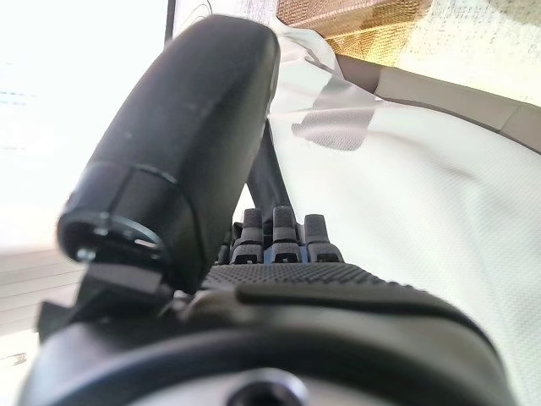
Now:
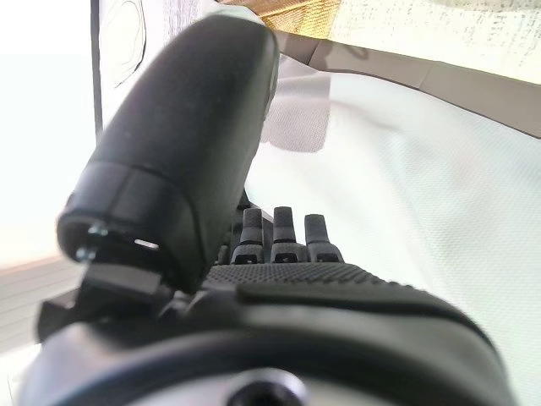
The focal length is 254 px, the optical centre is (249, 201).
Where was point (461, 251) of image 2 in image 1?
[539, 333]
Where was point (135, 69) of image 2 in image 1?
hidden
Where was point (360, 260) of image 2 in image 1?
hidden
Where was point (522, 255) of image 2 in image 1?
out of view
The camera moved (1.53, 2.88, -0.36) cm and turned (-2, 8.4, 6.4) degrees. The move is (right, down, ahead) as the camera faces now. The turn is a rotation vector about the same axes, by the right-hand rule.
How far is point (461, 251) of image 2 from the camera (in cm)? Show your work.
Same point in image 1: (539, 333)
Lens distortion: too large to triangulate
Depth ≈ 25.6 cm
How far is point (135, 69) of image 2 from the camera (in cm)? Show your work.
Same point in image 1: hidden, so can't triangulate
Depth ≈ 175.4 cm
